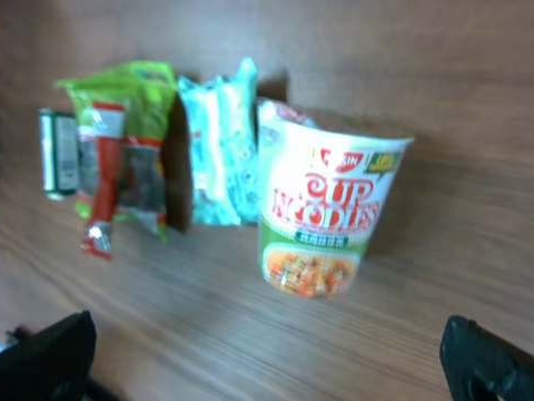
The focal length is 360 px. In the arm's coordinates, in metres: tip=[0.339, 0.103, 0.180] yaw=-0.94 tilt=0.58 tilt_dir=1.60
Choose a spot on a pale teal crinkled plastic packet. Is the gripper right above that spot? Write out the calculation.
Pale teal crinkled plastic packet: at (218, 100)
Going straight down, the gripper lands at: (393, 221)
Gap right in the picture ≈ -0.131 m
Gap up in the picture ≈ 0.089 m
Picture right, in the arm's axes = (cos(yaw), sin(yaw)) = (cos(-0.94), sin(-0.94)) = (0.590, -0.808)
Picture up, in the arm's axes = (-sin(yaw), cos(yaw)) = (0.808, 0.590)
Move = gap right × picture right + gap up × picture up = -0.131 × (0.590, -0.808) + 0.089 × (0.808, 0.590) = (-0.005, 0.158) m
Goal = tip + move = (0.339, 0.103) + (-0.005, 0.158) = (0.334, 0.261) m
Length of the move = √((-0.005)² + 0.158²) = 0.158 m
Lined up (within 0.02 m)? 0.158 ≥ 0.02, so no
